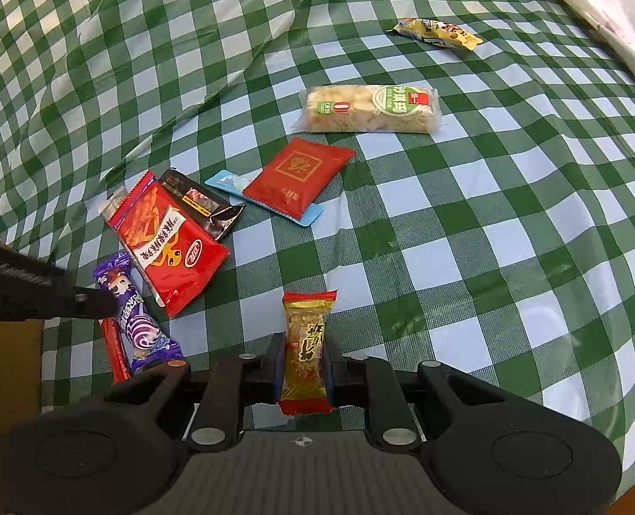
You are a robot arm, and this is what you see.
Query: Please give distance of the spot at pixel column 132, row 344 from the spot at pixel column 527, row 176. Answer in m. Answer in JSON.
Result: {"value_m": 0.319}
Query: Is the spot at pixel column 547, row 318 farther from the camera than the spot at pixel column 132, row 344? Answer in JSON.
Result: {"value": false}
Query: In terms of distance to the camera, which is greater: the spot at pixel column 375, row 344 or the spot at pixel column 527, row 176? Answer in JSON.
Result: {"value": "spot at pixel column 527, row 176"}
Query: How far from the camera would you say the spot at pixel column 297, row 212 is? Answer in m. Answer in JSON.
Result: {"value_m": 0.224}
